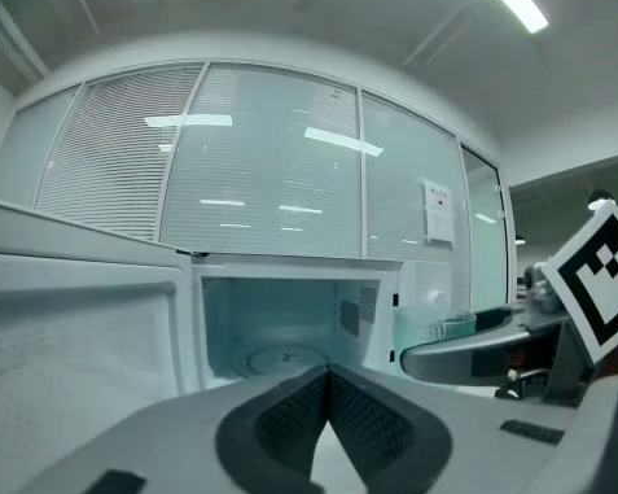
<question>Point x=327, y=435 — depth? Reply in plain English.</question>
<answer>19.3 cm or so.</answer>
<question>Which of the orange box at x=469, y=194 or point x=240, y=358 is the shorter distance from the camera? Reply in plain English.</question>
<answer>The camera can't see the orange box from here.</answer>
<question>Please tell me the depth of the open microwave at x=286, y=323 as seen from the camera. Reply in plain English.</question>
<answer>It's 52.1 cm away.</answer>
<question>Depth of point x=261, y=234 from the viewer? Reply in plain English.</question>
<answer>Somewhere near 96.4 cm.</answer>
